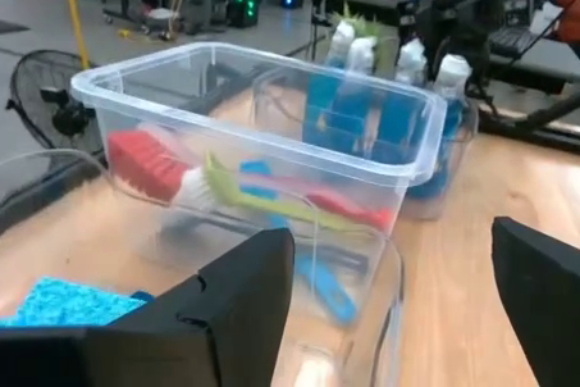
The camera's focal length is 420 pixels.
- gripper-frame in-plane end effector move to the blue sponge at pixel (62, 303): 16.3 cm left; 9.0 cm down.
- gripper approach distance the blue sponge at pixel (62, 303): 8.2 cm.
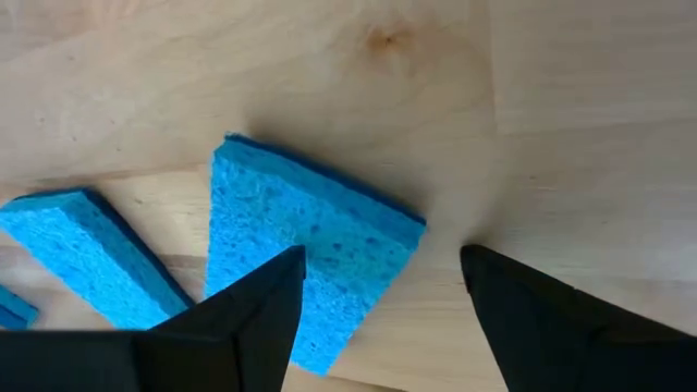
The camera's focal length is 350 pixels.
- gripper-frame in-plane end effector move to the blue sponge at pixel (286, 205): 2.8 cm left; 1.9 cm up.
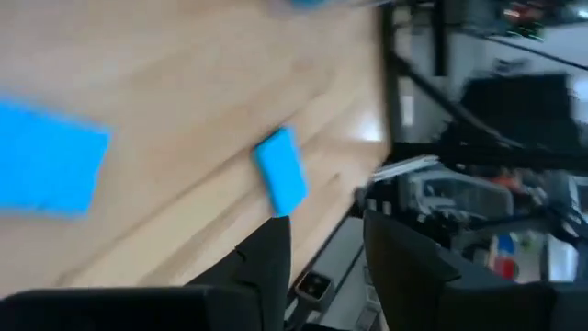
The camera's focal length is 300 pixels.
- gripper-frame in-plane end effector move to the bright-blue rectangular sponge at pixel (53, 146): 16.4 cm left; 0.5 cm up.
